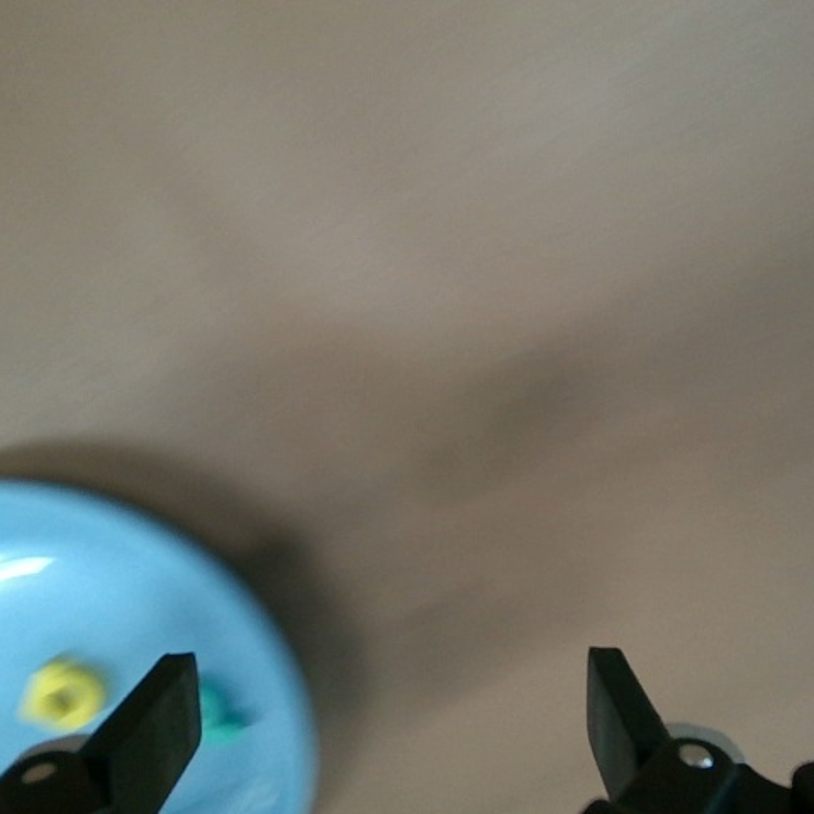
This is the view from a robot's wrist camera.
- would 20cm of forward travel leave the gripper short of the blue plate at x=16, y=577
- no
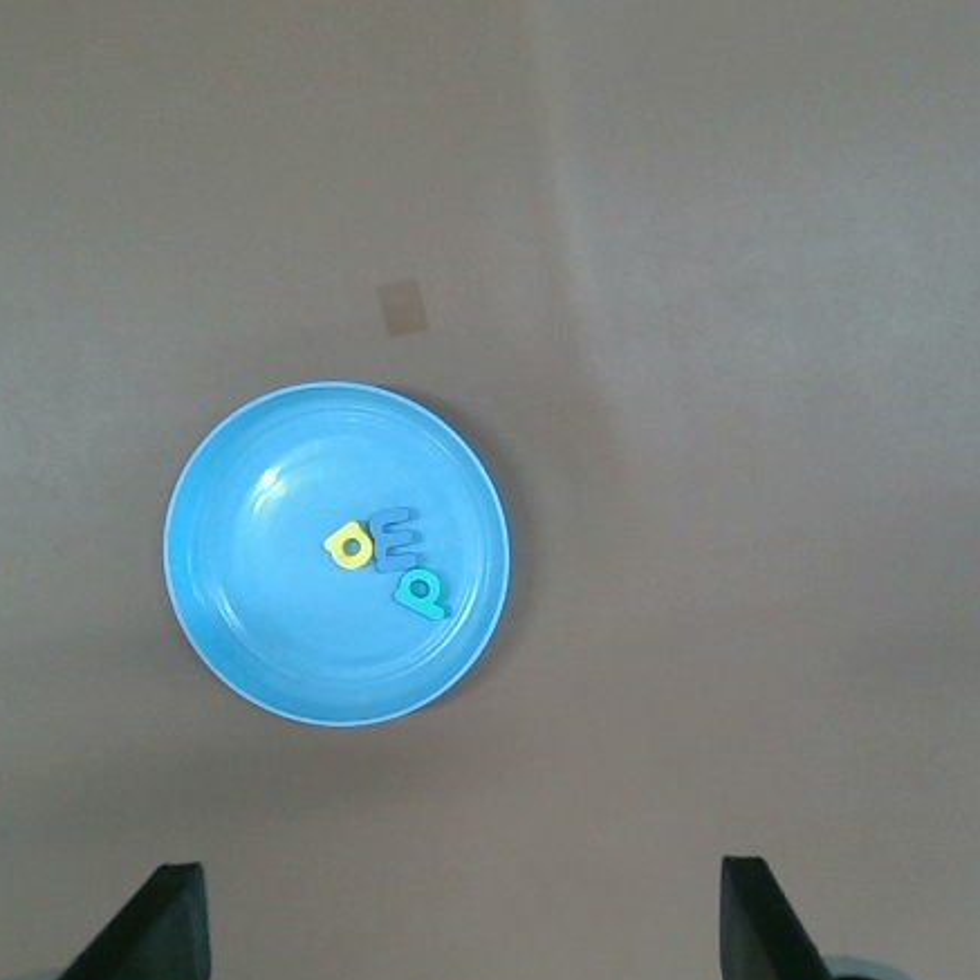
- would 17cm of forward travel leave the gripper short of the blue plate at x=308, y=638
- yes
